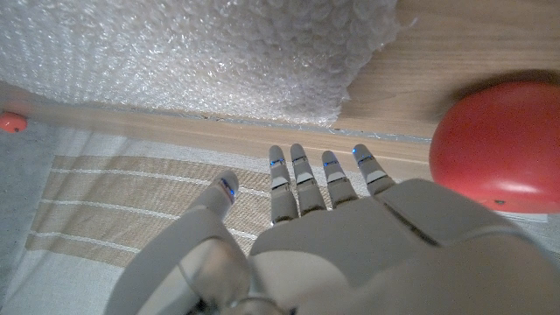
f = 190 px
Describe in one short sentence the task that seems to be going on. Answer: A robotic hand seems to be reaching toward items on a wooden surface.
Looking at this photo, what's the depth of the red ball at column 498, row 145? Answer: Roughly 0.112 m.
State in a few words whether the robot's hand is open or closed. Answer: Open, with fingers extended
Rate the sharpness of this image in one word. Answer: Soft
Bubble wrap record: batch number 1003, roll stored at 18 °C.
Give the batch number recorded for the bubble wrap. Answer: Batch number 1003
